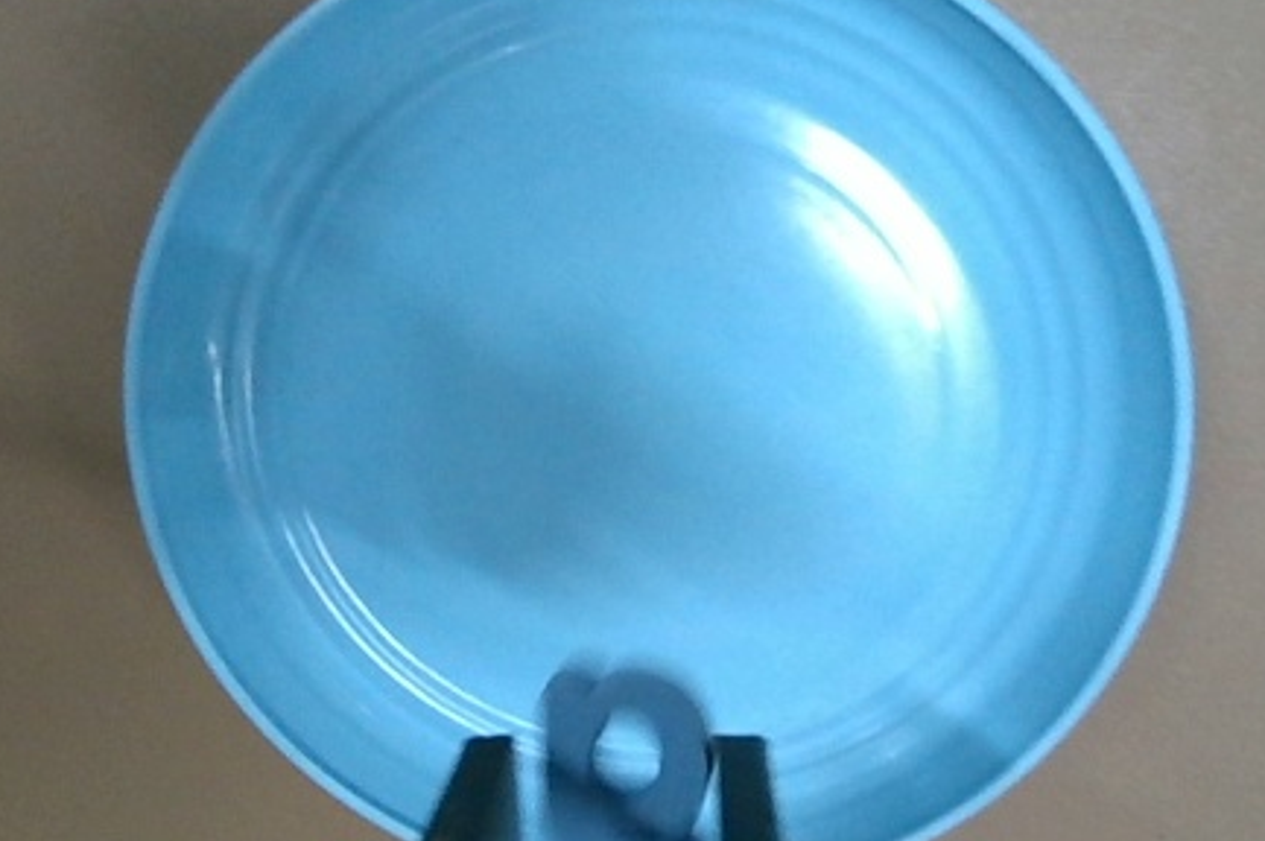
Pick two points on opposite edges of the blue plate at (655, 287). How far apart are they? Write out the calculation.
Physical size ≈ 19.3 cm
Edges: (143, 516), (1171, 267)
Size in pixels = √((1171 - 143)² + (516 - 267)²) = 1058 px
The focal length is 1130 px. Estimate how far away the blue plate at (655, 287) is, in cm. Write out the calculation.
Distance from the camera = focal length · physical size / size in pixels = 1130 · 19.3 / 1058 = 20.6 cm
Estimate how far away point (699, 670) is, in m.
0.238
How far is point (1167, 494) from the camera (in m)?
0.207
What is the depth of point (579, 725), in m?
0.142
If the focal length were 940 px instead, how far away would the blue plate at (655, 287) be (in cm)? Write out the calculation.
Distance from the camera = focal length · physical size / size in pixels = 940 · 19.3 / 1058 = 17.1 cm
